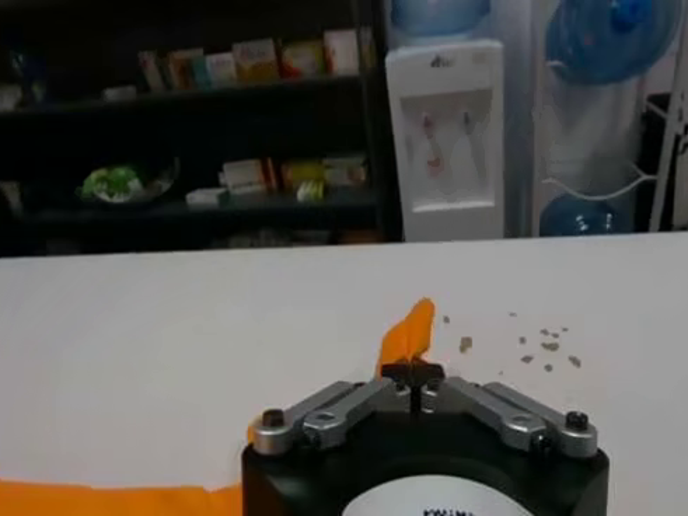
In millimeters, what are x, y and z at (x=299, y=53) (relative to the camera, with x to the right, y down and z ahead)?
(-140, -657, 1498)

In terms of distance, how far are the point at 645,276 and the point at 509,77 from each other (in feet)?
4.353

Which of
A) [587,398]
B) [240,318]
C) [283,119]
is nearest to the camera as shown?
[587,398]

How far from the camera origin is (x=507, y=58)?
4.738ft

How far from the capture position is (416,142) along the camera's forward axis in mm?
1273

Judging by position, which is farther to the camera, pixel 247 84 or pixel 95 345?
pixel 247 84

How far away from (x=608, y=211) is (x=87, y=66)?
1.912 m

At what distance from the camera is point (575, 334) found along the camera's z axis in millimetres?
294

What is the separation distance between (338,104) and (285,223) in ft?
1.692

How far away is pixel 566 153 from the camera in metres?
1.539

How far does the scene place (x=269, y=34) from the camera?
158.3 cm

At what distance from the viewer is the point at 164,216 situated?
168.2cm

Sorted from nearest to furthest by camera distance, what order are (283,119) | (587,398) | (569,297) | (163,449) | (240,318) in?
(587,398), (163,449), (569,297), (240,318), (283,119)

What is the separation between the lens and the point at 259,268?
1.494 ft

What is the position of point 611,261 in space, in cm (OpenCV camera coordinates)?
(22.2, 0.3, 35.9)

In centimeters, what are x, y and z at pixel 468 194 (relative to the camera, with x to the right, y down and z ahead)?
(37.0, -18.7, 132.4)

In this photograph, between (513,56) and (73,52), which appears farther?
(73,52)

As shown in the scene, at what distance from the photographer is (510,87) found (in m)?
1.480

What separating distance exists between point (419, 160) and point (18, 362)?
3.590ft

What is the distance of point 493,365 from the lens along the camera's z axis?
28.4cm

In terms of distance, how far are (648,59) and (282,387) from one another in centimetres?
116.9

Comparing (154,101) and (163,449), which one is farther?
(154,101)

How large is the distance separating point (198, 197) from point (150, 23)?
0.618 meters
